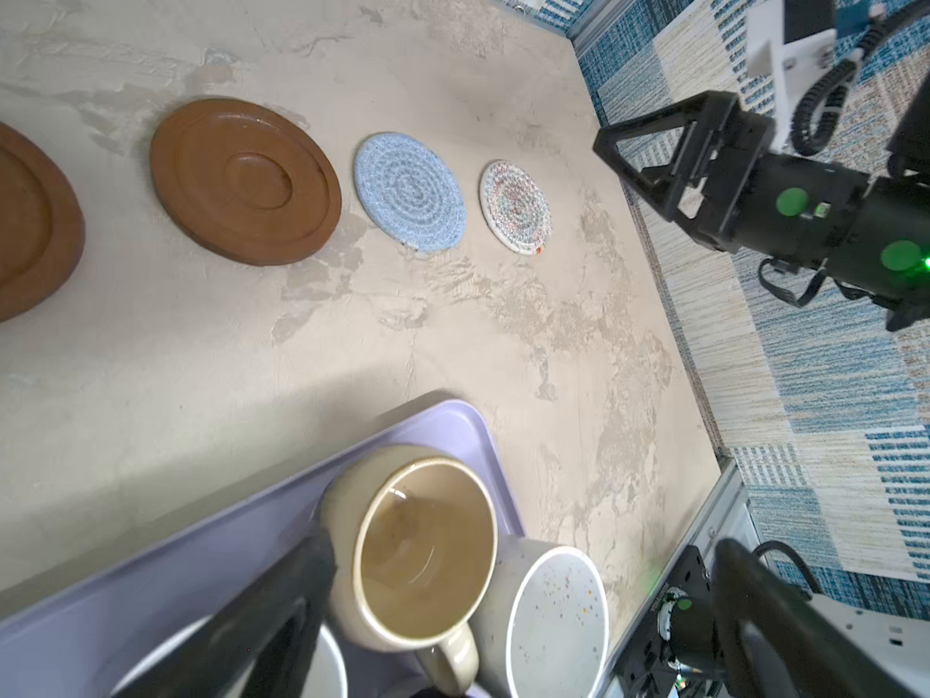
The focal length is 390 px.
The gripper needs to line up with the beige cup at column 419, row 544; what side-to-side move does that take?

Left: 6.7cm

9cm forward along the gripper axis — would that still leave it short of the beige cup at column 419, row 544?

Yes

